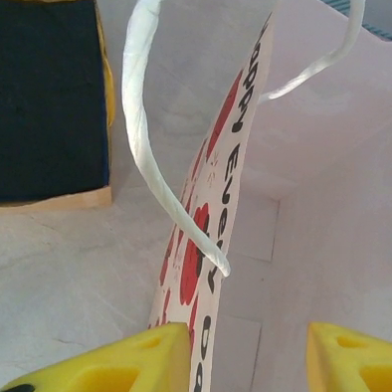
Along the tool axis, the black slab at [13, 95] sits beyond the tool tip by 0.29 m.
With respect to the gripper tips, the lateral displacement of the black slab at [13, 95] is 0.21 m left.
